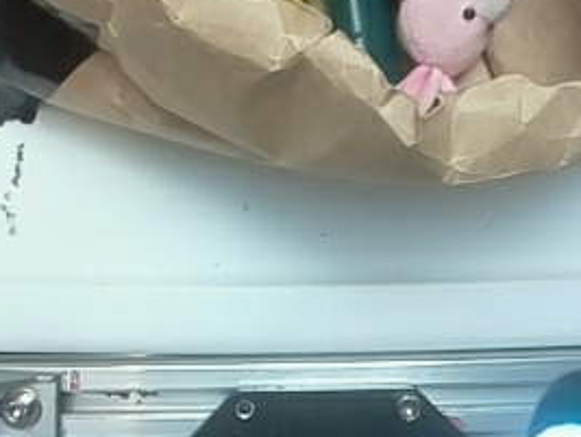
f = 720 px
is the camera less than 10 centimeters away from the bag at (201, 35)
no
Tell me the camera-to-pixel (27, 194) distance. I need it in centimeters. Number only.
26.9
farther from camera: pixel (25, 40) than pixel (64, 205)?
no
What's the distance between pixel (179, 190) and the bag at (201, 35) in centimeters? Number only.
10.9
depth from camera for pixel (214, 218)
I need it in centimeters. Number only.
27.5
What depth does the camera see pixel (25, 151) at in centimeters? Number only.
26.9
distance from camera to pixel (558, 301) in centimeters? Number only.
28.4
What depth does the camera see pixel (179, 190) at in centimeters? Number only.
27.4
